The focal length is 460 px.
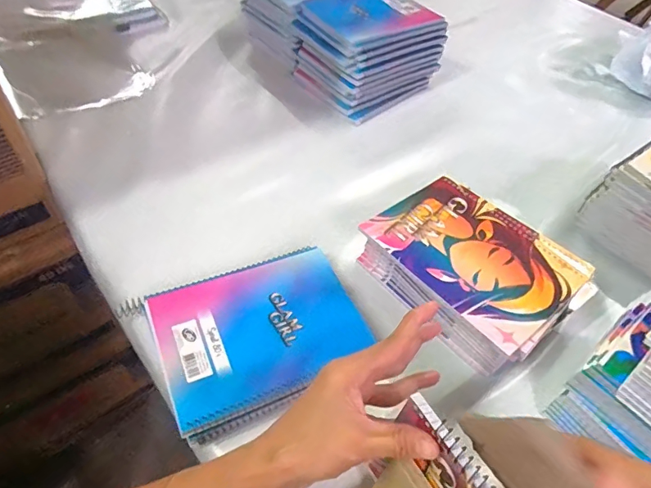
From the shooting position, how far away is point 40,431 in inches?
38.30

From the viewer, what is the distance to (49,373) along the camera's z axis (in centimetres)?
87.3

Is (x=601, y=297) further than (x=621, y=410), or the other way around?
(x=601, y=297)

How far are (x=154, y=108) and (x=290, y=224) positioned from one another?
0.34m

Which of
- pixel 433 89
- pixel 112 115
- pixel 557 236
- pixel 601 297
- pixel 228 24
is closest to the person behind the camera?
pixel 601 297

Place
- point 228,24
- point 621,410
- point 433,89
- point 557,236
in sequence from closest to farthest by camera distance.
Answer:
point 621,410 < point 557,236 < point 433,89 < point 228,24

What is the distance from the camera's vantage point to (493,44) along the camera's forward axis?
102.8 cm

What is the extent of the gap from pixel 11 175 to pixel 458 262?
556mm

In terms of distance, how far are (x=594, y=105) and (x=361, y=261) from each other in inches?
24.03

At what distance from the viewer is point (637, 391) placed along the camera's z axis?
1.130ft

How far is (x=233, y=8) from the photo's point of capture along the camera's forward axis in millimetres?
948

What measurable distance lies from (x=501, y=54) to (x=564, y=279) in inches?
27.94

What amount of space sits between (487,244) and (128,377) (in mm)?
893

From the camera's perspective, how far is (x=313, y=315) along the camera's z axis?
1.573 ft

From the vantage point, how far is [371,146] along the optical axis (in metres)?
0.72

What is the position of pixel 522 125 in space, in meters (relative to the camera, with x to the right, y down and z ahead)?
(0.338, -0.203, 0.783)

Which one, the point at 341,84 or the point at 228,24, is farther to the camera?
the point at 228,24

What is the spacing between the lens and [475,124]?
77.7cm

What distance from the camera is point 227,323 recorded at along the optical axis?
45.7 cm

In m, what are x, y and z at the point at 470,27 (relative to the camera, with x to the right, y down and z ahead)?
(0.343, -0.512, 1.079)

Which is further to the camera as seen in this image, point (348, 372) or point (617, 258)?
point (617, 258)

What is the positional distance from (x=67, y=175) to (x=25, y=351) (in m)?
0.37

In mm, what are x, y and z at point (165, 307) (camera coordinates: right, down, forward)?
(-166, 66, 474)
